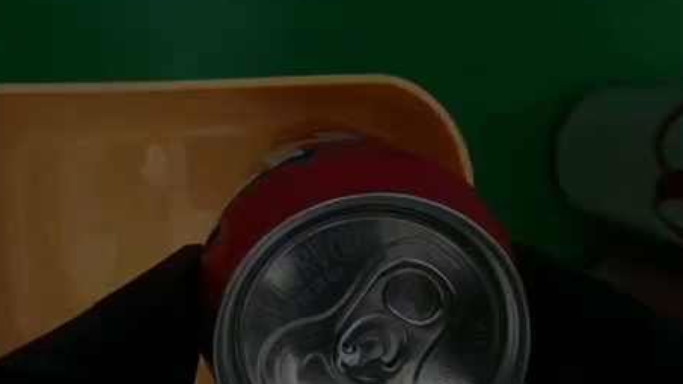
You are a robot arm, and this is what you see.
Seen from the camera, the point at (504,374) lies at a depth of 88mm.
Seen from the camera, the point at (249,253) lies at a depth of 79mm.
Seen from the camera, the point at (91,327) lies at a depth of 65mm.
Seen from the camera, the point at (353,295) lies at a depth of 83mm.
